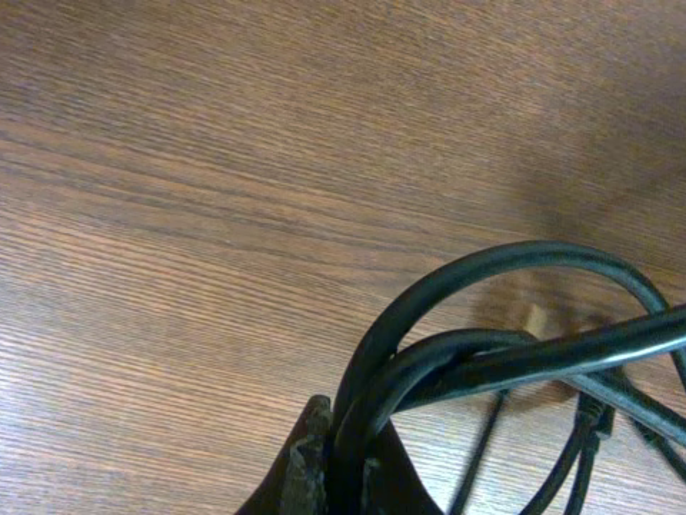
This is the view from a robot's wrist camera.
**Question:** the depth at the spot at (275, 169)? In inches, please. Return JSON.
**Answer:** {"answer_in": 7.6}

**Question:** What's the z-distance of the spot at (563, 484) from the camera? In inches, please. Return JSON.
**Answer:** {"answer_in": 8.8}

**Question:** Give me the direct distance from the spot at (673, 288) to the spot at (313, 170). In inches, please. Return JSON.
**Answer:** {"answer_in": 7.2}

**Question:** Along the viewing direction, how far away is the spot at (673, 288)? In inches, please. Return JSON.
**Answer:** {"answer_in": 8.7}

**Question:** For this image, determine the depth of the spot at (313, 170). In inches, please. Return JSON.
**Answer:** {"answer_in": 7.7}

**Question:** Where along the depth axis is the spot at (212, 268), counting from the camera? In inches, please. Return JSON.
**Answer:** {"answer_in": 7.6}

**Question:** Is the spot at (372, 90) nearer than 3 inches to the camera or not? Return JSON.
**Answer:** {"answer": false}

